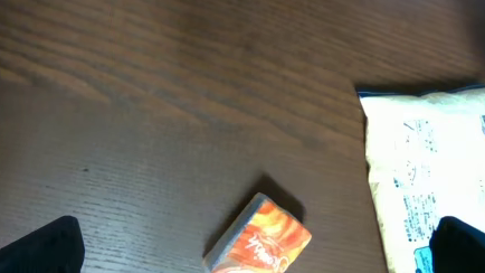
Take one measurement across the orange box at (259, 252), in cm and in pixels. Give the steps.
Real size ~ 5.3 cm
Opposite edges: (229, 228), (283, 272)
Apparent size = sqrt((283 - 229)**2 + (272 - 228)**2) = 70 px
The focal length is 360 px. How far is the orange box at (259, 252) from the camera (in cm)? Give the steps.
Depth = focal length * real size / apparent size = 360 * 5.3 / 70 = 27.3 cm
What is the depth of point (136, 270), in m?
0.287
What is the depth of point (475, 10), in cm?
34.8
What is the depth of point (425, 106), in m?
0.297
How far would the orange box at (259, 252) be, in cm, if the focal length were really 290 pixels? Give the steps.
Depth = focal length * real size / apparent size = 290 * 5.3 / 70 = 22.0 cm
